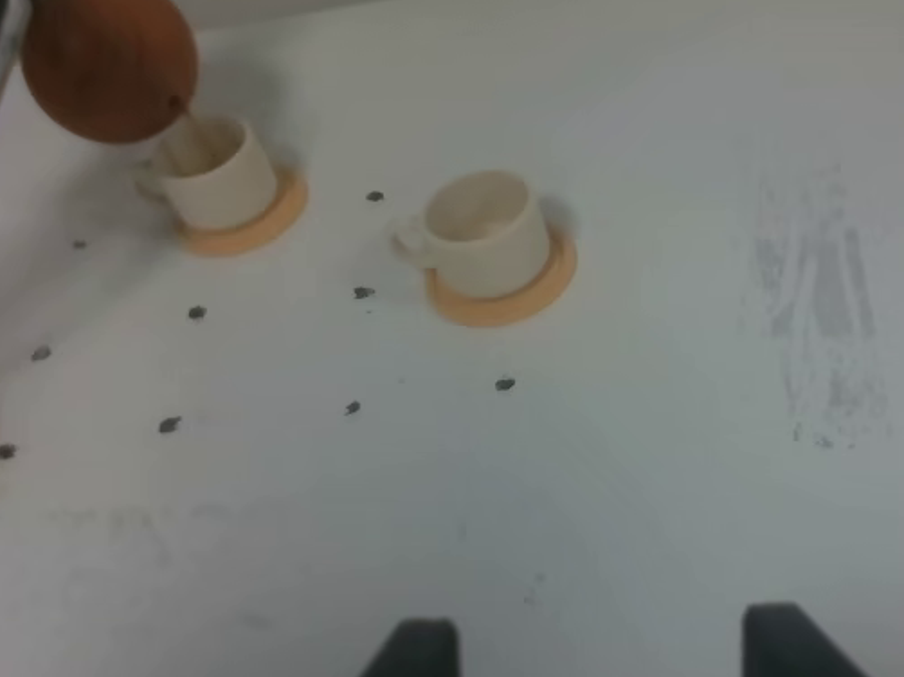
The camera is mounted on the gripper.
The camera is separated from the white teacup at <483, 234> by 52 cm.
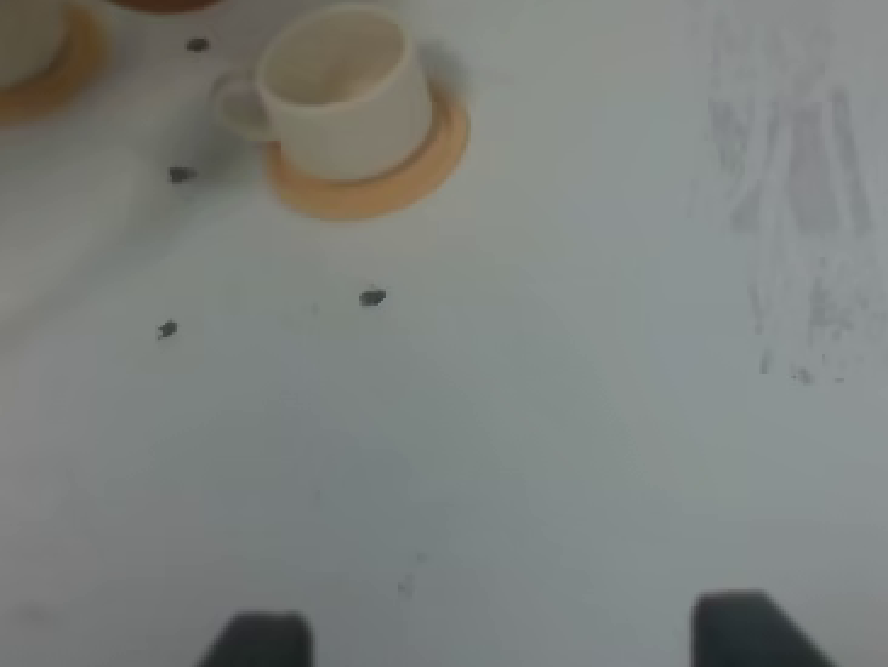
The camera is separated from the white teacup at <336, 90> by 52 cm.
